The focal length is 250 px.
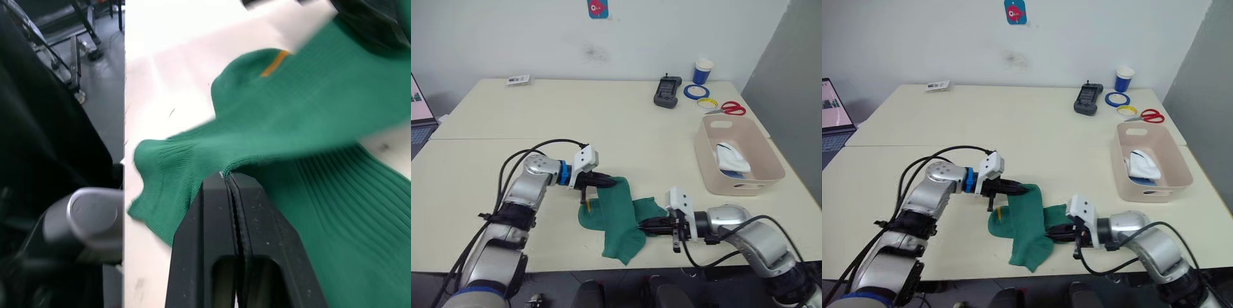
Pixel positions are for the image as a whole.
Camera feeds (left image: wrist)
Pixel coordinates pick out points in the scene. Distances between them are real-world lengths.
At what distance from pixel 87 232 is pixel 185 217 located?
0.264 m

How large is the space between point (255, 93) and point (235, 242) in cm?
14.0

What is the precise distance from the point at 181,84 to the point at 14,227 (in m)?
0.401

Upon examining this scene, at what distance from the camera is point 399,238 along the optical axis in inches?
4.23

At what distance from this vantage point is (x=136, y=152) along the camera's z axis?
0.176 m

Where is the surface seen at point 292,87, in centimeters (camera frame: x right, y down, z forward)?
(5.9, -4.4, 17.1)

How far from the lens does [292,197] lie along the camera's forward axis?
12.5cm

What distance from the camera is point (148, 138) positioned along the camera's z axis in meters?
0.195

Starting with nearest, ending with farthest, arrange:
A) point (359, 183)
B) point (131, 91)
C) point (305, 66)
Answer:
point (359, 183)
point (305, 66)
point (131, 91)

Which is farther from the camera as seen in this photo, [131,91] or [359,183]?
[131,91]

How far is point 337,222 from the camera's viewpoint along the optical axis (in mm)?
120

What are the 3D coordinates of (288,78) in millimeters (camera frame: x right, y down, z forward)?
(58, -52, 177)

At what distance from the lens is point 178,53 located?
265 millimetres

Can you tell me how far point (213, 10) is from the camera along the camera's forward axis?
12.24 inches

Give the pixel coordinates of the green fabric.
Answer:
[302,122]

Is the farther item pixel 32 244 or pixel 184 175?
pixel 32 244

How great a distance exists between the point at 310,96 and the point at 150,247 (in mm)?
134

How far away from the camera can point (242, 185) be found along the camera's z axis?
0.251 ft
